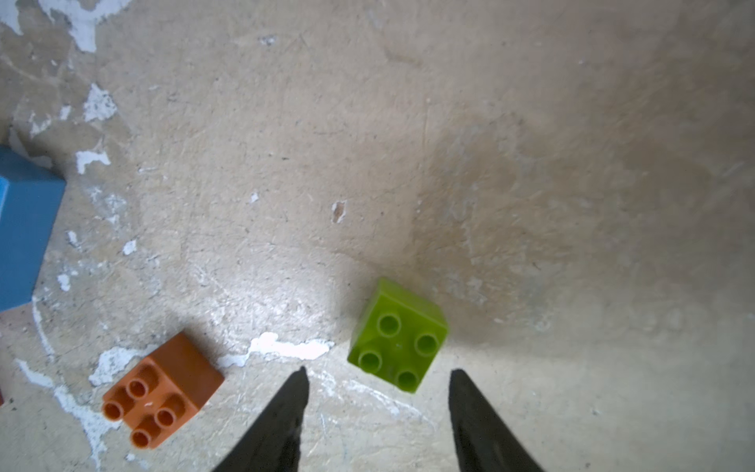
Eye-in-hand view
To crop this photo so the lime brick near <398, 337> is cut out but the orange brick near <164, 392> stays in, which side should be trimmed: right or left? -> right
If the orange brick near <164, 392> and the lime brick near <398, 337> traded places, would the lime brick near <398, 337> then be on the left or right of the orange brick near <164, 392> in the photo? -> left
